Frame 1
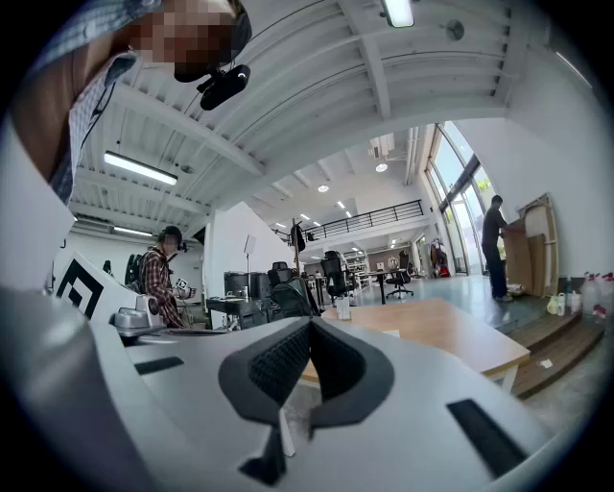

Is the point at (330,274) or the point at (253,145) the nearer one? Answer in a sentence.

The closer one is the point at (253,145).

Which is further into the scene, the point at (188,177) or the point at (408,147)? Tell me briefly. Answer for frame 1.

The point at (408,147).

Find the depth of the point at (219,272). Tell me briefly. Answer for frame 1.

Depth: 287 centimeters.

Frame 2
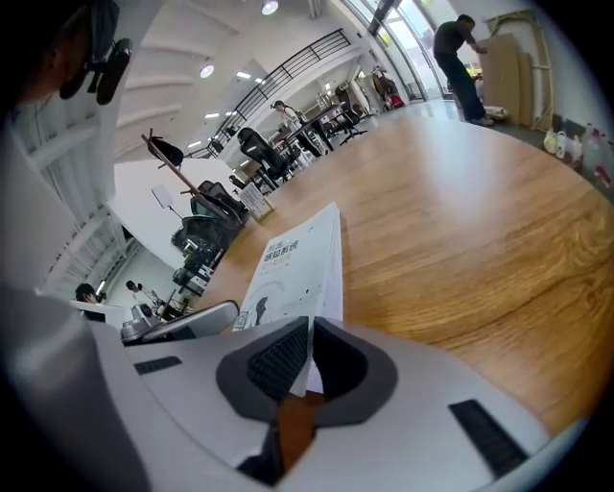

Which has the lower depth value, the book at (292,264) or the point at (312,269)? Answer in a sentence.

The point at (312,269) sits closer.

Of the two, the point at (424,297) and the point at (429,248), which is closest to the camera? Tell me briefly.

The point at (424,297), it seems.

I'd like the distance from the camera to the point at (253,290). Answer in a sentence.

It's about 25 centimeters away.

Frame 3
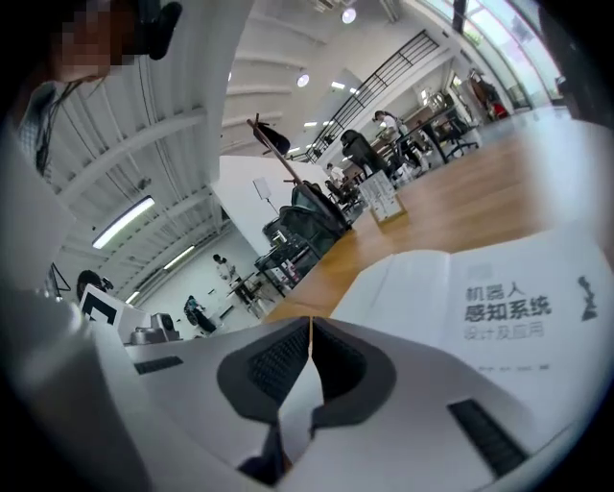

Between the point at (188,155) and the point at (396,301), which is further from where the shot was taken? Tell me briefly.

The point at (188,155).

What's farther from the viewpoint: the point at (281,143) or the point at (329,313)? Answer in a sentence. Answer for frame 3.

My answer is the point at (281,143).

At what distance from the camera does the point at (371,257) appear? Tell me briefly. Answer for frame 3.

32 centimeters or so.

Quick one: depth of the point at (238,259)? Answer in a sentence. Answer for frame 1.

That's 347 centimeters.

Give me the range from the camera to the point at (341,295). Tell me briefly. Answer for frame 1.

Looks like 266 centimeters.

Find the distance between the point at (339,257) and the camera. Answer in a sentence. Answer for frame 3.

The depth is 46 centimeters.

